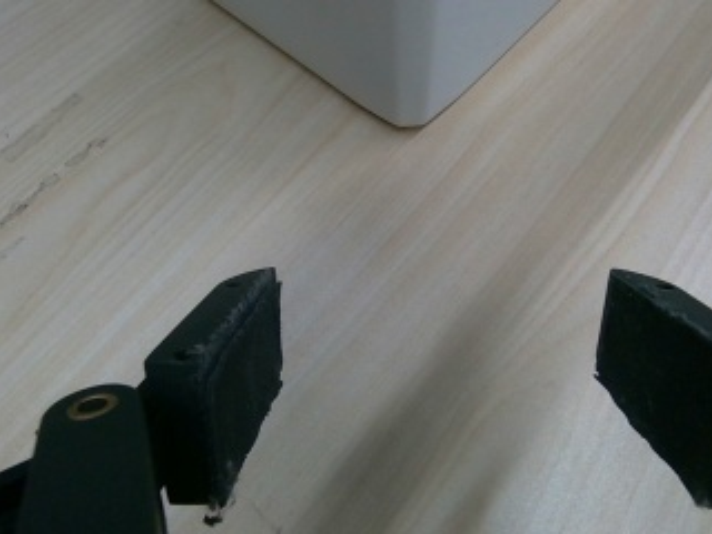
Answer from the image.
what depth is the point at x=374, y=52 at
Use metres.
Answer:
0.158
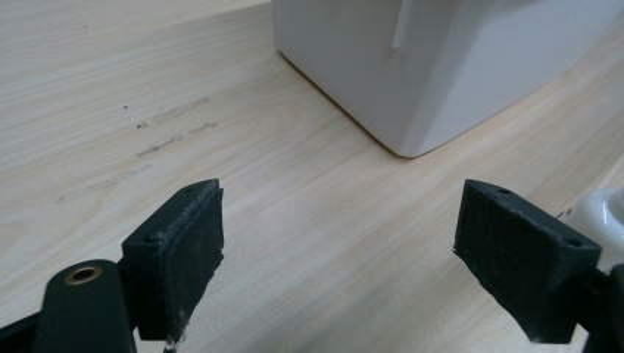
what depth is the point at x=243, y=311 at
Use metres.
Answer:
0.140
